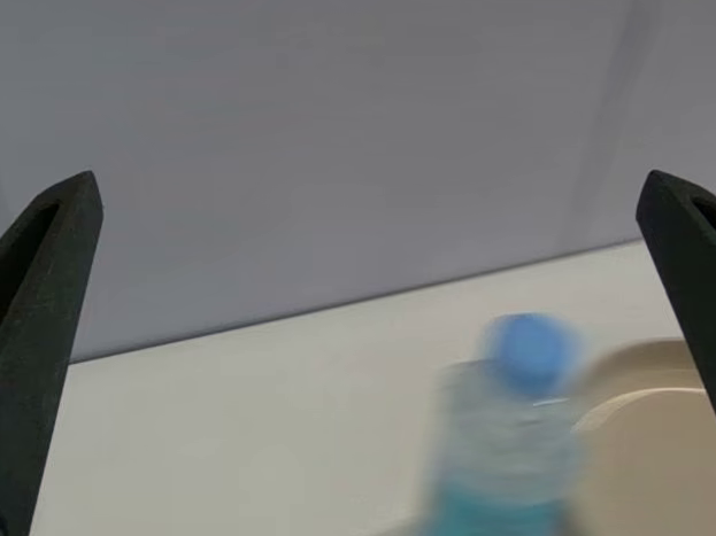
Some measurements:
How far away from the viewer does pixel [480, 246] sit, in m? Its depth is about 0.567 meters.
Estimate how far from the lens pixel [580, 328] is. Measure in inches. Approximately 21.7 inches.
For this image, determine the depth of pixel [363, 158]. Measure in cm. Somewhere near 46.9 centimeters.
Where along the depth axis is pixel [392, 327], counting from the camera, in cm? Pixel [392, 327] sits about 54.4 centimeters away.
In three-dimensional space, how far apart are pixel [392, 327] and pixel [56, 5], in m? ~0.313 meters
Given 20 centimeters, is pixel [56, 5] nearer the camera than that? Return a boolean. false
